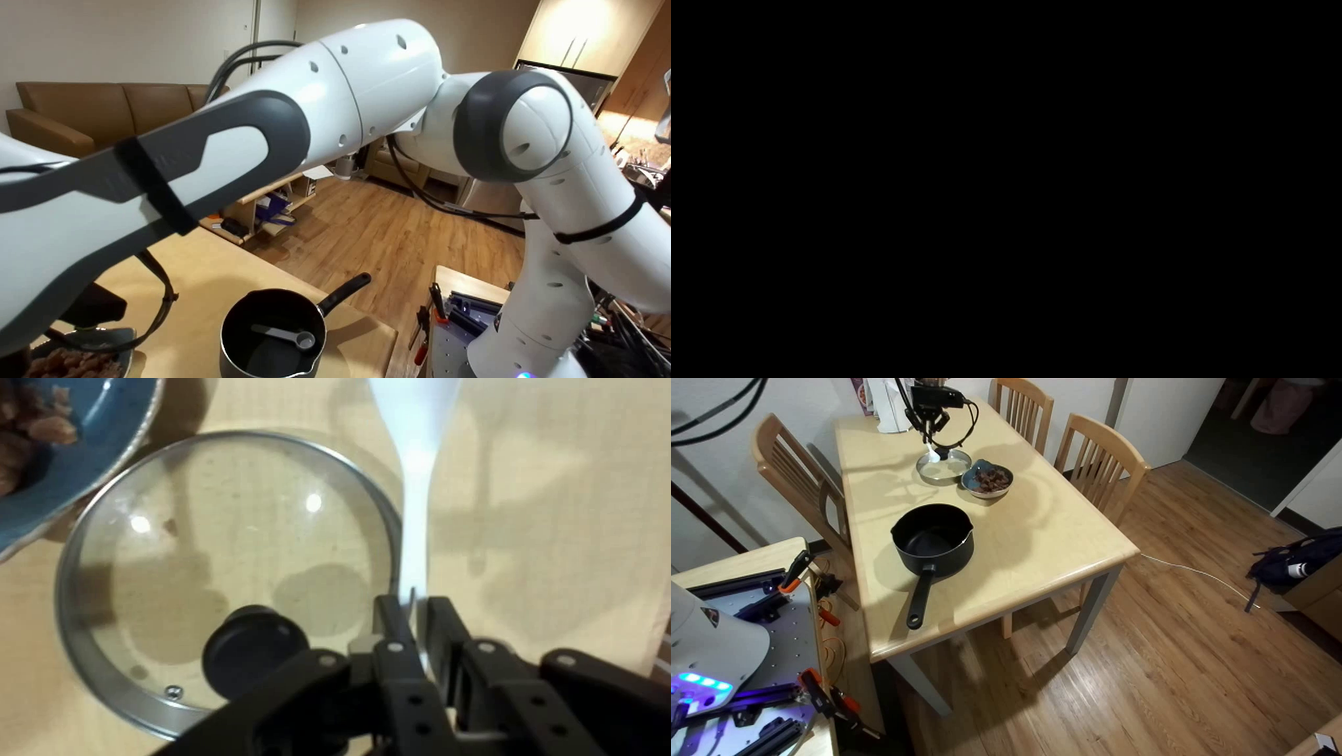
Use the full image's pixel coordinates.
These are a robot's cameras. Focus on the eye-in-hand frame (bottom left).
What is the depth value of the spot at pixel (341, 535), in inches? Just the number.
12.3
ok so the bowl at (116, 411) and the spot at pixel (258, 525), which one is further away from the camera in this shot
spot at pixel (258, 525)
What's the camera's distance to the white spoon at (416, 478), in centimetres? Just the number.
16.0
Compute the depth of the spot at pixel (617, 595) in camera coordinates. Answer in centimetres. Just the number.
39.4
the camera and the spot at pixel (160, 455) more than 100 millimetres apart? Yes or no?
Yes.
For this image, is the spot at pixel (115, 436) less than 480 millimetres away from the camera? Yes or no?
Yes.
